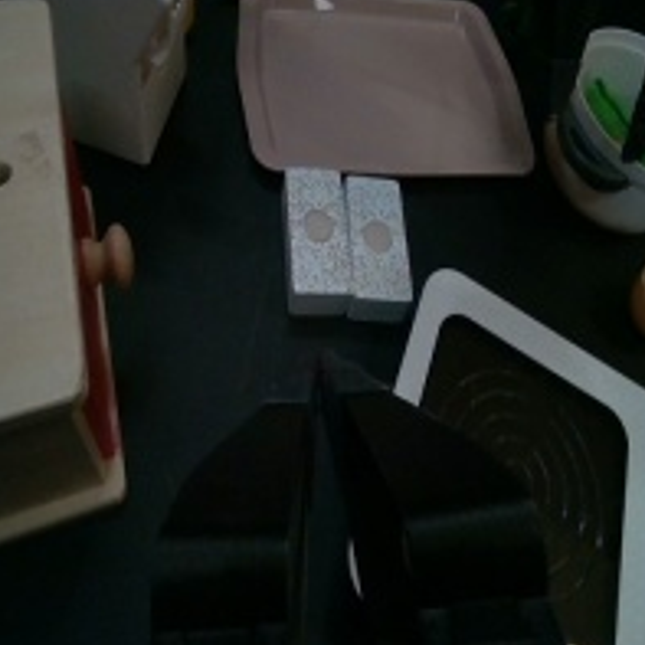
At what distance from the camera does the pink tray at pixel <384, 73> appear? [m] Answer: 0.452 m.
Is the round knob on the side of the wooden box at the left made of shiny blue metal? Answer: No, the knob is a plain light-brown wooden colour, not shiny blue metal.
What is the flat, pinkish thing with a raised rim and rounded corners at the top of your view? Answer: A tray
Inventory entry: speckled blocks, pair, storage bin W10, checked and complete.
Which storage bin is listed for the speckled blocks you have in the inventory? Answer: Bin W10
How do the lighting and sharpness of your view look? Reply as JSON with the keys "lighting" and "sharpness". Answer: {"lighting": "dim", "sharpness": "slightly blurry"}
